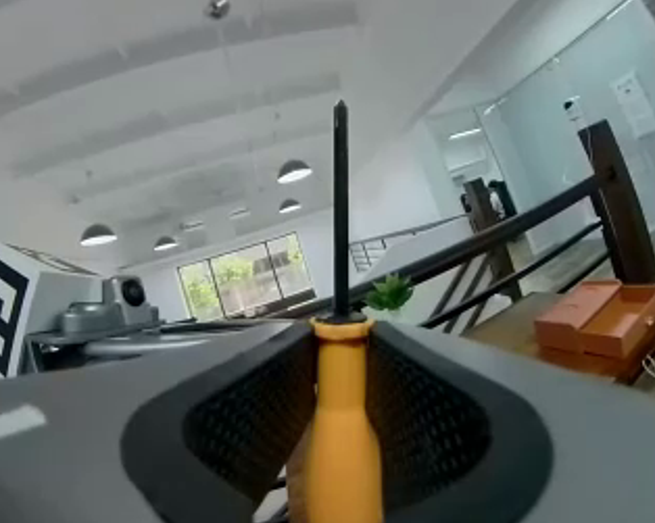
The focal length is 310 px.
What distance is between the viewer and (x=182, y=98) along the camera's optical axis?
383.3 centimetres

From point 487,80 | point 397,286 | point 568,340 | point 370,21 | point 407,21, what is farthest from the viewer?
point 487,80

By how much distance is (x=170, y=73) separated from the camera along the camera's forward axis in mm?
3241

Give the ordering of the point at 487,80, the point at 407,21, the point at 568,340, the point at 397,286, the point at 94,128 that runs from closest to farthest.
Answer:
1. the point at 568,340
2. the point at 397,286
3. the point at 407,21
4. the point at 94,128
5. the point at 487,80

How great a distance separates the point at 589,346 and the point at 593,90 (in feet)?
13.13

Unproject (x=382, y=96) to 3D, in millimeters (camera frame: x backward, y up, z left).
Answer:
(-3708, 2148, -735)

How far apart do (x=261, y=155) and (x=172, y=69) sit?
327.5cm

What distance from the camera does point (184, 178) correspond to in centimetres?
616.9

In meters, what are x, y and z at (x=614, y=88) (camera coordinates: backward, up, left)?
(-2.467, 1.774, -3.394)

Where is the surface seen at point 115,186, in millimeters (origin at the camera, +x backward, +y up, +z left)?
(-5441, 1243, 4159)

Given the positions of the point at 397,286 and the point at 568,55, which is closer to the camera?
the point at 397,286

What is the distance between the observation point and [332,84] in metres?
4.72

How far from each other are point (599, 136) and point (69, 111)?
550.4cm

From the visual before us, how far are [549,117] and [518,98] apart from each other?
632 millimetres

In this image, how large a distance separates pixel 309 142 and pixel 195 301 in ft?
15.30

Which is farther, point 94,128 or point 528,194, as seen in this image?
point 528,194

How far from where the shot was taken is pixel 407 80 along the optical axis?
118.50 inches

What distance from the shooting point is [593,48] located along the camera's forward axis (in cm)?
243.1

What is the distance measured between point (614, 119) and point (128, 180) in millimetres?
7860

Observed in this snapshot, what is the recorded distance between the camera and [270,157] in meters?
6.63

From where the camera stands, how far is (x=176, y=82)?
3450 mm

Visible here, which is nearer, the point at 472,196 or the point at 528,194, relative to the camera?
the point at 472,196

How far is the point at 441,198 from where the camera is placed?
4106 millimetres
